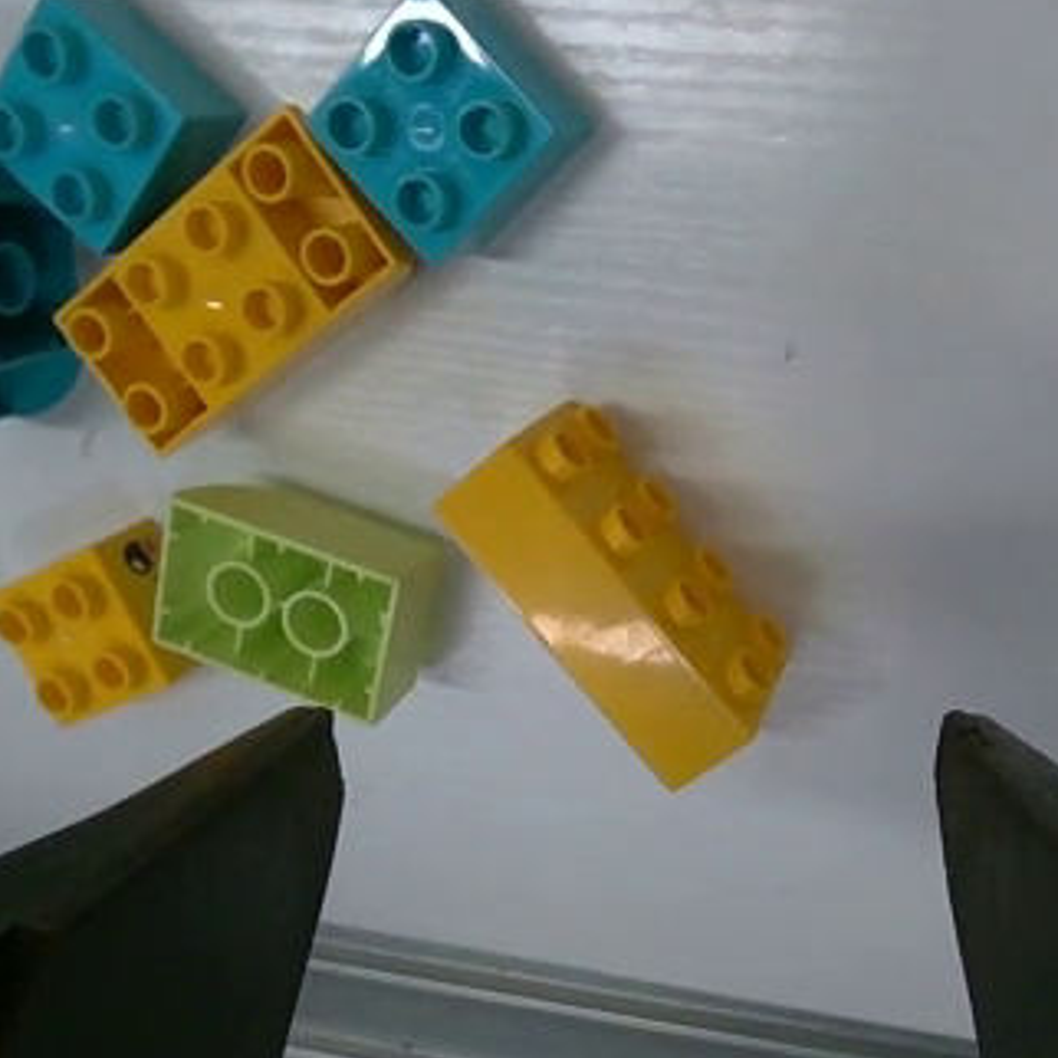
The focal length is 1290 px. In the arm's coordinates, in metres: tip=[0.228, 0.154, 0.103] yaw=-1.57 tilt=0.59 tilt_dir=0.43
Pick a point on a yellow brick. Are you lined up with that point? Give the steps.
Yellow brick: pixel (583, 540)
Spot straight below the gripper: (789, 526)
Offset right in the image ≈ -0.027 m
Offset up in the image ≈ 0.004 m
Image right, in the arm's axes = (cos(yaw), sin(yaw)) = (cos(-1.57), sin(-1.57)) = (0.001, -1.000)
Image up, in the arm's axes = (-sin(yaw), cos(yaw)) = (1.000, 0.001)
Move = offset right · image right + offset up · image up = -0.027 · (0.001, -1.000) + 0.004 · (1.000, 0.001) = (0.004, 0.027) m
Goal = tip + move = (0.228, 0.154) + (0.004, 0.027) = (0.232, 0.181) m
Length of the move = √(0.004² + 0.027²) = 0.027 m
Lined up (within 0.02 m)? 0.027 ≥ 0.02, so no
